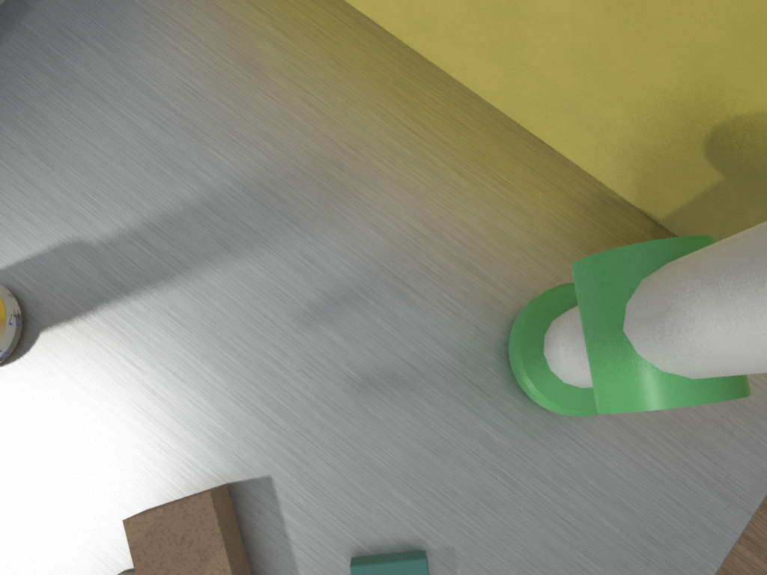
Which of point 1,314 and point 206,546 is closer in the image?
point 206,546

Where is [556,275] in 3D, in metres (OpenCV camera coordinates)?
(0.157, -0.011, 0.624)

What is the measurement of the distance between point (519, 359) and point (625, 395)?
0.612 feet

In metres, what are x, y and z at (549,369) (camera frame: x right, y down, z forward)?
(0.139, 0.069, 0.575)

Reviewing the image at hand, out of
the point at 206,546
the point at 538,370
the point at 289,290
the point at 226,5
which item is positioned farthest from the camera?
the point at 226,5

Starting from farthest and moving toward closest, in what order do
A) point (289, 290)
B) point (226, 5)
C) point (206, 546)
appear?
point (226, 5) → point (289, 290) → point (206, 546)

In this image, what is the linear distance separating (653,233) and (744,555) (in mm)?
1093

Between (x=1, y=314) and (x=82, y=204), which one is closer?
(x=1, y=314)

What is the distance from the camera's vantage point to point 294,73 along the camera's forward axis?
2.151 feet

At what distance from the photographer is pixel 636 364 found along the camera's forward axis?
388 millimetres

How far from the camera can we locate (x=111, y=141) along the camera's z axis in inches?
25.35

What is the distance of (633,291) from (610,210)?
0.861 ft

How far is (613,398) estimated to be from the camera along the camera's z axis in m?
0.400

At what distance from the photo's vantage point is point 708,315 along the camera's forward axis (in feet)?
1.017

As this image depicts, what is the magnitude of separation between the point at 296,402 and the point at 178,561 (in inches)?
6.15

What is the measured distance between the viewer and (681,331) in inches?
13.23

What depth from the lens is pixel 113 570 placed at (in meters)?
0.581

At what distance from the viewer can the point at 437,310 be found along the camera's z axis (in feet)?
2.028

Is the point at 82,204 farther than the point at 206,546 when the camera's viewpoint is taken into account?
Yes

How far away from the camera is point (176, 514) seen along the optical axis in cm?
53.5

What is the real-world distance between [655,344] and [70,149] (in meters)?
0.542

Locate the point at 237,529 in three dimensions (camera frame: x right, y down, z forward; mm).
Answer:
(-123, 205, 582)

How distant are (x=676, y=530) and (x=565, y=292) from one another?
225mm
